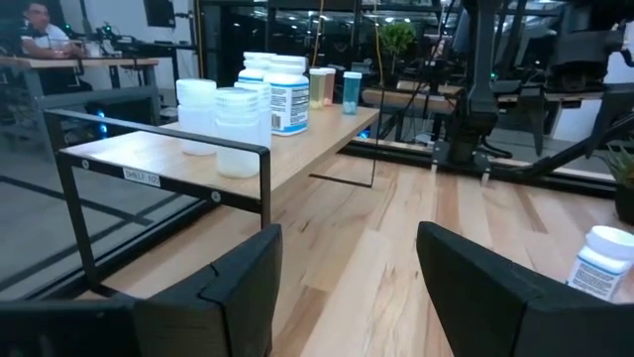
Query: distance from camera to the spot at pixel (22,253)?
Result: 71.8 inches
Query: Determine whether the spot at pixel (183,21) or the spot at pixel (121,283) is closer to the camera.
Result: the spot at pixel (121,283)
Query: Give the depth of the spot at pixel (143,38) relative to the camera.
Result: 141.7 inches
Query: Tell me: the spot at pixel (533,224) or the spot at pixel (329,163), which is nearer the camera?
Result: the spot at pixel (533,224)
Query: How far does the camera sit from the spot at pixel (159,173)?
Result: 9.3 inches
Query: Judging from the image, how far is the spot at pixel (143,38) from the spot at pixel (159,173)?
Result: 164.6 inches
